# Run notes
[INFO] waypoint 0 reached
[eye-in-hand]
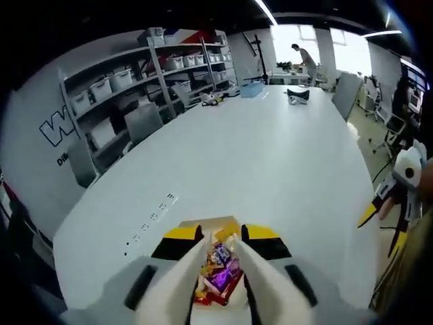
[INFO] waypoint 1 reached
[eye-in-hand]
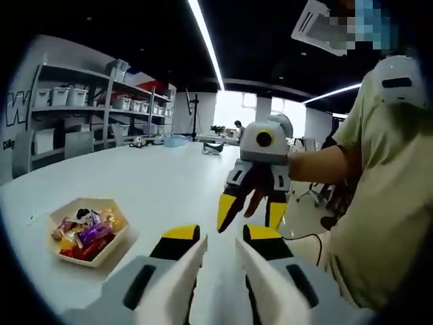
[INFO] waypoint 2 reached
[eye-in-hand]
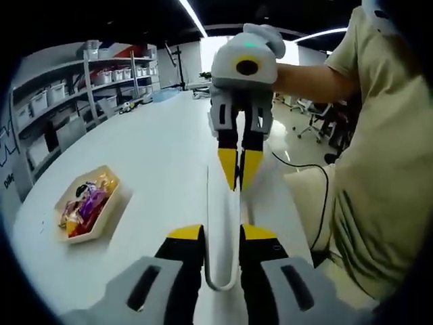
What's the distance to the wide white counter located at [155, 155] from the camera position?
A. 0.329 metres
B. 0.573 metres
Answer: A. 0.329 metres
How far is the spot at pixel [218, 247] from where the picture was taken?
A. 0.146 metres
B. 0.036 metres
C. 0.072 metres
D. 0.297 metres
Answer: A. 0.146 metres
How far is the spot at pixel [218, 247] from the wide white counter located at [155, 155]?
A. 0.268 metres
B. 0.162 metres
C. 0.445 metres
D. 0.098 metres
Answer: A. 0.268 metres
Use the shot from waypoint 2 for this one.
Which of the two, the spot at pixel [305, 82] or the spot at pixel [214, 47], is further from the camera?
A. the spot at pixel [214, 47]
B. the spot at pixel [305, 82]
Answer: A. the spot at pixel [214, 47]
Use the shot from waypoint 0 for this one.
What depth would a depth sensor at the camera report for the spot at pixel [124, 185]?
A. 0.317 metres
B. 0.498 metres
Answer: B. 0.498 metres
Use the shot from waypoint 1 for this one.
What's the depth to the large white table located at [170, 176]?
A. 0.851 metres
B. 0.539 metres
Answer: B. 0.539 metres
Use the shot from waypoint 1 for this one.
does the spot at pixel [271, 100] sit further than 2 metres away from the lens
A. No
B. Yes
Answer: B. Yes
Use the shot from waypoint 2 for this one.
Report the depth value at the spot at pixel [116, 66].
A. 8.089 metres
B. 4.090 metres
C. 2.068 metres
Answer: C. 2.068 metres
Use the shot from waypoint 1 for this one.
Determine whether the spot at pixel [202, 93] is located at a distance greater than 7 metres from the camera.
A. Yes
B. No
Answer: B. No
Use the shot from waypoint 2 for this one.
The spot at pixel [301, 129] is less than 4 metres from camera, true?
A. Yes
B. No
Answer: A. Yes
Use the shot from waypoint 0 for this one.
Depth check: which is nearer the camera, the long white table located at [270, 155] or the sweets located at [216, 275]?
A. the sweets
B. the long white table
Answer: A. the sweets
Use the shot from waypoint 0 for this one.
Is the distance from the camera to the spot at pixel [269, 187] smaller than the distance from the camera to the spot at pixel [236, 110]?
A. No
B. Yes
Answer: B. Yes
